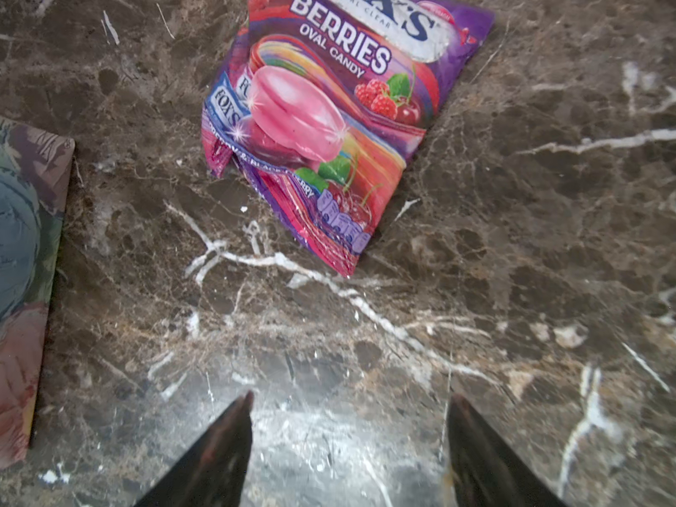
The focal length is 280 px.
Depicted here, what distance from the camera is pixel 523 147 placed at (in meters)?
0.156

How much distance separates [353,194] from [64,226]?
211 millimetres

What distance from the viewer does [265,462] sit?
17.8cm

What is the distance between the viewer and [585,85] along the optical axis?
151mm

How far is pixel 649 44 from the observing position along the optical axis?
0.146 meters

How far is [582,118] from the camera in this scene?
151 mm

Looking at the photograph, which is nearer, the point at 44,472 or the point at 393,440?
the point at 393,440

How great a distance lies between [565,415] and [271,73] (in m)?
0.229

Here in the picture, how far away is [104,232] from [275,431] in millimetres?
171

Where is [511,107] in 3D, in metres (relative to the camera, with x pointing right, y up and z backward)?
(0.099, 0.078, -0.157)

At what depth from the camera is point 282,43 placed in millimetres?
144

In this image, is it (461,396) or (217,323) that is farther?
(217,323)

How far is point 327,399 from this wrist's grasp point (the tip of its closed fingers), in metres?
0.085

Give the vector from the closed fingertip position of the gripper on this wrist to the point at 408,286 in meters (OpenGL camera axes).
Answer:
(0.039, 0.032, -0.070)

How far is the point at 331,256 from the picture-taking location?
15.7 centimetres

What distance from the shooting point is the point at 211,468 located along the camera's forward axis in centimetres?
6.6

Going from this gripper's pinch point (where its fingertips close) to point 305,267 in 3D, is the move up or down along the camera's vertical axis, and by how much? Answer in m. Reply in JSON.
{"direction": "up", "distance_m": 0.042}

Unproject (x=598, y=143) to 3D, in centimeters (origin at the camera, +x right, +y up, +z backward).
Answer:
(14.3, 5.7, -14.9)

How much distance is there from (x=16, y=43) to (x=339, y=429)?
34.3 cm

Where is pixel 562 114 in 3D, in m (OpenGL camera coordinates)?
(0.125, 0.073, -0.152)

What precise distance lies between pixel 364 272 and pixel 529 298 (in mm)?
93

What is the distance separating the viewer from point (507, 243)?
156 millimetres

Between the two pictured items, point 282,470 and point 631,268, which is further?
point 282,470

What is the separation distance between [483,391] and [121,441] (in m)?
0.235

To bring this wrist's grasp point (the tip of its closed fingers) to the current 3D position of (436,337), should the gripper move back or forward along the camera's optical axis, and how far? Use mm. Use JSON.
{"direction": "forward", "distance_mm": 67}
